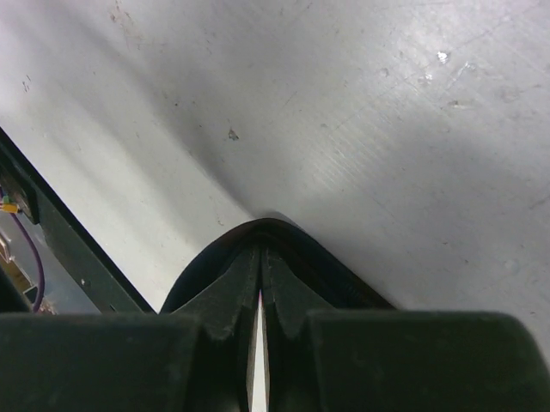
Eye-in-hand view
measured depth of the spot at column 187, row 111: 0.146m
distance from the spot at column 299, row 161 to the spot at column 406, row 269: 0.047m
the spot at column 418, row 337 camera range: 0.033m
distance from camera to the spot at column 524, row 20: 0.068m
